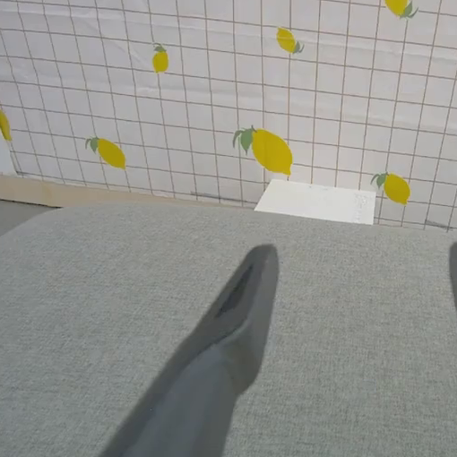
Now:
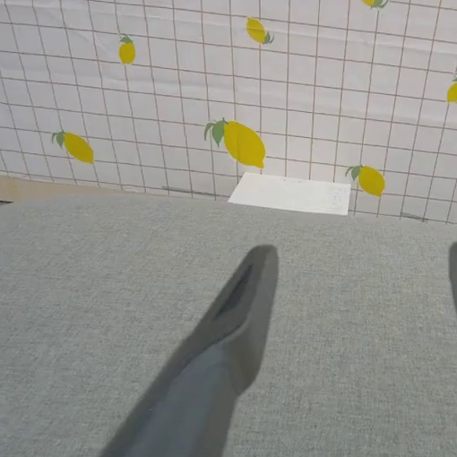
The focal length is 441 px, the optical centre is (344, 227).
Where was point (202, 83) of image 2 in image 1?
[232, 92]
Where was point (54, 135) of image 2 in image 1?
[88, 141]
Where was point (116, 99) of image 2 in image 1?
[149, 106]
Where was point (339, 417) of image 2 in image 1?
[383, 428]
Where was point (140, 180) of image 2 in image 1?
[169, 185]
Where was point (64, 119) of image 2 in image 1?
[97, 126]
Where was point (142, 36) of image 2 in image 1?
[175, 45]
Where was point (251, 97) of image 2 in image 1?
[279, 105]
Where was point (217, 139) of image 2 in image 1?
[245, 146]
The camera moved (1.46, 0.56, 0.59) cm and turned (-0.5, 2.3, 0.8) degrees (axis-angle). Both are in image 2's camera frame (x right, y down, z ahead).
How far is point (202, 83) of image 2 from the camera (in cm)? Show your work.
Same point in image 1: (232, 92)
Lens distortion: small
Without the rotation = (232, 92) rotated by (0.5, -2.3, -0.8) degrees = (211, 88)
Disparity in x = 211 − 202 = 9 px, too small to triangulate
Depth by eye ≈ 80.9 cm
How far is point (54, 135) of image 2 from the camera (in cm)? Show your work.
Same point in image 1: (88, 141)
Lens distortion: small
Without the rotation = (88, 141) rotated by (0.5, -2.3, -0.8) degrees = (62, 139)
Disparity in x = 62 − 54 = 8 px, too small to triangulate
Depth by eye ≈ 87.9 cm
